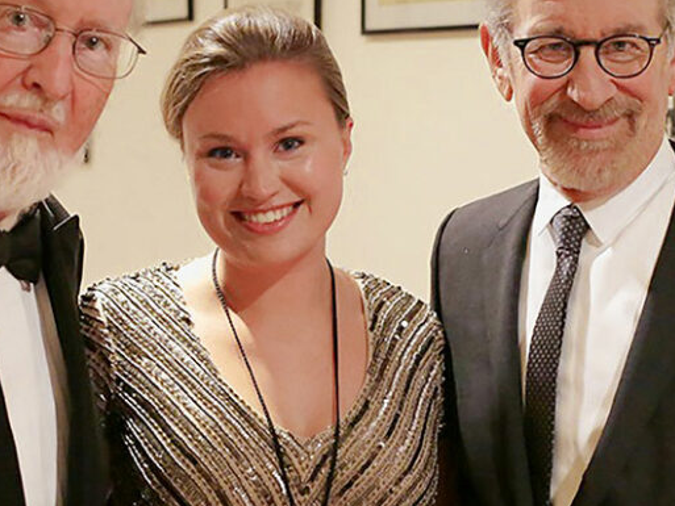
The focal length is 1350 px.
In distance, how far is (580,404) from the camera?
6.10 ft

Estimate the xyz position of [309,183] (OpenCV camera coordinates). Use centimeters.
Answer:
(-4, -10, 191)

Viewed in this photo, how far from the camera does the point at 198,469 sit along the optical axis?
74.2 inches

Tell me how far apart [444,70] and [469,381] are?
1.67m

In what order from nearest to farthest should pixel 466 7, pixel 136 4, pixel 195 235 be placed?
1. pixel 136 4
2. pixel 466 7
3. pixel 195 235

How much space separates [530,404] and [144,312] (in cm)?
58

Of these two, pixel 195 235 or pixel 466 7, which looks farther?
pixel 195 235

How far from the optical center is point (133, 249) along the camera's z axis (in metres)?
4.58

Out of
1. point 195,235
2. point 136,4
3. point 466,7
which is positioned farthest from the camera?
point 195,235

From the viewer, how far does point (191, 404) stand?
6.29ft

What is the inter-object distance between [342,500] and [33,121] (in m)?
0.71

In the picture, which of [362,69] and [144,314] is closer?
[144,314]

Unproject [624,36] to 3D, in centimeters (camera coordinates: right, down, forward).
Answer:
(40, -30, 186)

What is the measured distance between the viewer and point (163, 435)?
1.90 meters

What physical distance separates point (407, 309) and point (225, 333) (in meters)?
0.30

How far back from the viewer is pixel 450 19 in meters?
3.46

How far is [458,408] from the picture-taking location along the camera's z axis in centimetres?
199

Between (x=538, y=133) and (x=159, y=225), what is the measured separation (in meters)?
2.69

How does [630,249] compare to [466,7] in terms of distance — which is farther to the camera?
[466,7]

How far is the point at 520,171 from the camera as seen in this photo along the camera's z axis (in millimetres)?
3311

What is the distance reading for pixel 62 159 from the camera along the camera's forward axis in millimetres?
1638

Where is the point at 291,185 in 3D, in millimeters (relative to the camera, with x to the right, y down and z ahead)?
(-65, -95, 1903)

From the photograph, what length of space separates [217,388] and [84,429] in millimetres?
307
